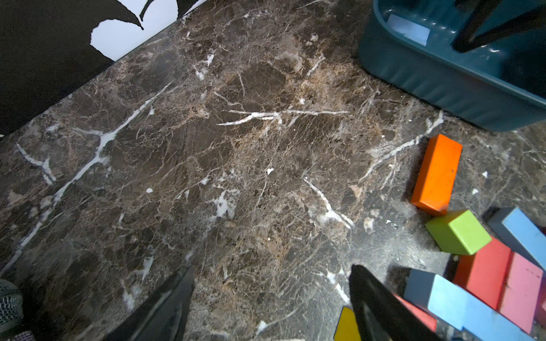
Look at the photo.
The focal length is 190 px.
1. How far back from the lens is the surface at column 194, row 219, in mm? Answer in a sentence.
Seen from the camera, the surface at column 194, row 219 lies at a depth of 204 mm.
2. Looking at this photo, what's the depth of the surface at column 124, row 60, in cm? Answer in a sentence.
From the lens, the surface at column 124, row 60 is about 26.5 cm away.
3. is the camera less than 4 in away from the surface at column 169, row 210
No
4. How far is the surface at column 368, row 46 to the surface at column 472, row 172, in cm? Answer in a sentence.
The distance from the surface at column 368, row 46 to the surface at column 472, row 172 is 19.2 cm.
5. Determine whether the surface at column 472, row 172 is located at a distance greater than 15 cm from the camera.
Yes
